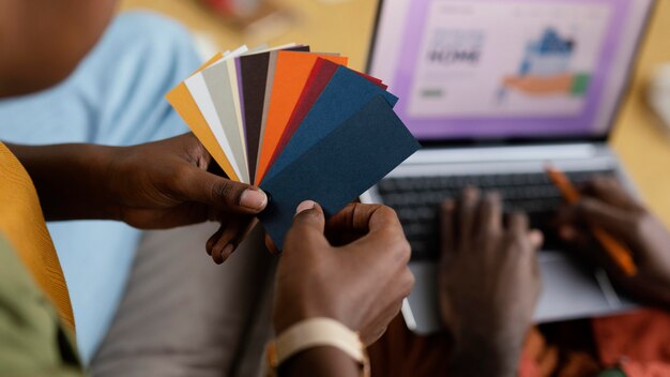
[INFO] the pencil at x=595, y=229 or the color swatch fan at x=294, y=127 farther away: the pencil
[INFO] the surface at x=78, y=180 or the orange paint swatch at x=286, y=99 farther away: the surface at x=78, y=180
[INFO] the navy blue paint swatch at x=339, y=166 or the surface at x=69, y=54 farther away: the surface at x=69, y=54
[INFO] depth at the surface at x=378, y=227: 52 centimeters
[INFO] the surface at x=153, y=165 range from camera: 58 centimeters
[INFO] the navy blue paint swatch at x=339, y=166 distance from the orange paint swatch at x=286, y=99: 6 centimeters
